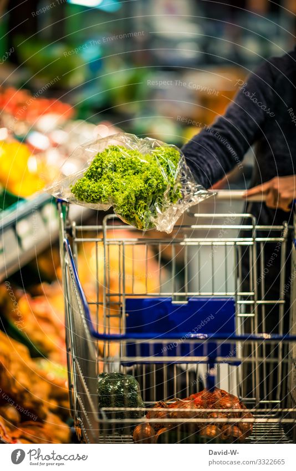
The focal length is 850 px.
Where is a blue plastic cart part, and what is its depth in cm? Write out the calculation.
Pixel: (179, 324)
Opposite edges: (126, 325), (234, 327)
Apparent span = √((234 - 126)² + (327 - 325)²) = 108 px
Actual span ≈ 26.4 cm
Distance = focal length · actual span / apparent span = 850 · 26.4 / 108 = 207.8 cm
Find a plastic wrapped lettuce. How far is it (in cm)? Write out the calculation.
Pixel: (130, 181)
Opposite edges: (62, 170), (212, 193)
Apparent span = √((212 - 62)² + (193 - 170)²) = 152 px
Actual span ≈ 33.7 cm
Distance = focal length · actual span / apparent span = 850 · 33.7 / 152 = 188.5 cm
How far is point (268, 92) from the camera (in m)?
2.248
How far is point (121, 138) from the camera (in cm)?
195.5
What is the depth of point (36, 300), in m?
2.654
